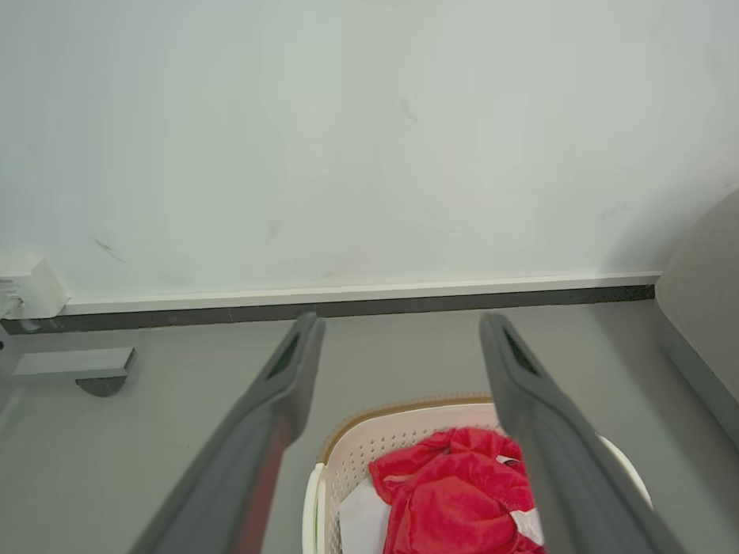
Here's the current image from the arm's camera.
The spot at pixel x=17, y=373 and the spot at pixel x=297, y=36: which is further from the camera? Return JSON. Answer: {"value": "spot at pixel x=17, y=373"}
Along the viewing direction, how far away is the spot at pixel x=81, y=16 (mm)? Return JSON. Answer: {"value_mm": 445}
Which is farther away in this picture, the spot at pixel x=583, y=135 or the spot at pixel x=148, y=316? Return JSON. Answer: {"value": "spot at pixel x=148, y=316"}
Quick one: depth of the spot at pixel x=459, y=232 (mm)? Return JSON. Answer: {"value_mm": 654}
